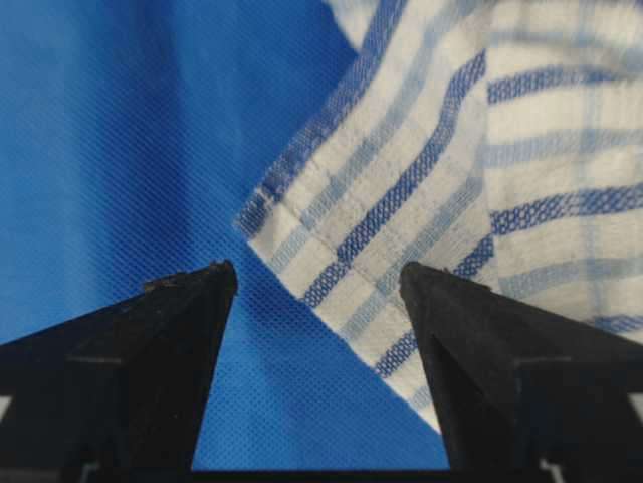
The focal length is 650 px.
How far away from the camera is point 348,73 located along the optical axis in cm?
17.3

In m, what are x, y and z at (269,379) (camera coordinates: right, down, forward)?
(-0.013, 0.036, 0.181)

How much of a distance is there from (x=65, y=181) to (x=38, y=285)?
1.14 inches

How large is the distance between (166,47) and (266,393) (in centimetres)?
9.8

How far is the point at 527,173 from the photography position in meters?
0.157

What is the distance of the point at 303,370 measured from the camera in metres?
0.181

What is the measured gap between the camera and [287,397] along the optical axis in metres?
0.181

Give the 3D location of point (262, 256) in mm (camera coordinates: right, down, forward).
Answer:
(-15, 1, 178)

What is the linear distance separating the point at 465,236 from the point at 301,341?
53 mm

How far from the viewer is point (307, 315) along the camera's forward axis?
7.09 inches

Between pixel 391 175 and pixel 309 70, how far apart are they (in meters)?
0.036

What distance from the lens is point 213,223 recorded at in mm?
180

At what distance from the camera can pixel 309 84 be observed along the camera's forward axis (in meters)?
0.178

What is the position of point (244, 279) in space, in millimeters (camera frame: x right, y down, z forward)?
(-20, 8, 180)

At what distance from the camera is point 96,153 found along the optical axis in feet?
0.574

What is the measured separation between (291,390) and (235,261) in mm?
39

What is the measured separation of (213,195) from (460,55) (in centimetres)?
7.4

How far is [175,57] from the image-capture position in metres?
0.176
